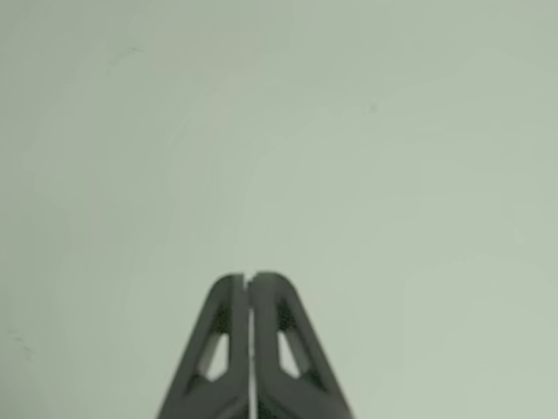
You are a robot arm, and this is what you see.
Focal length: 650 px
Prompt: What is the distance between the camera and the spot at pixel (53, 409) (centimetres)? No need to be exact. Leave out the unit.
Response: 83

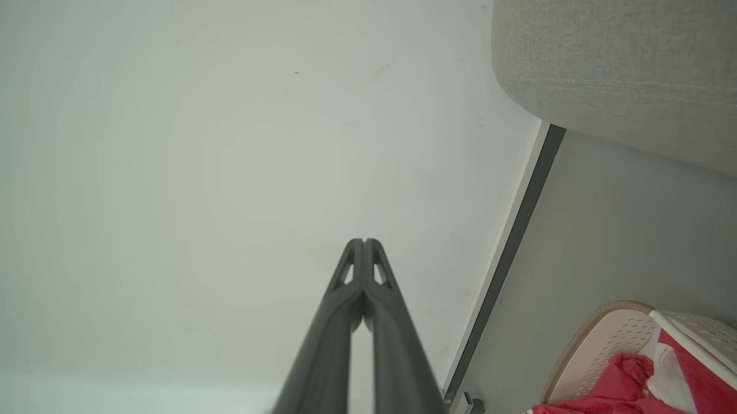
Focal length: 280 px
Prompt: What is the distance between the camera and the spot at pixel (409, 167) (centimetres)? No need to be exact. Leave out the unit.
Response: 64

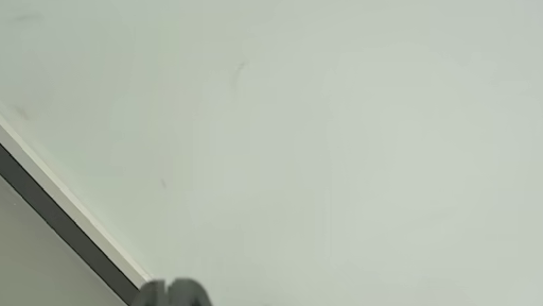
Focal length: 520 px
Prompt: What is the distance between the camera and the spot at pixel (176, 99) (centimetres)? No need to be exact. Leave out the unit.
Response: 67

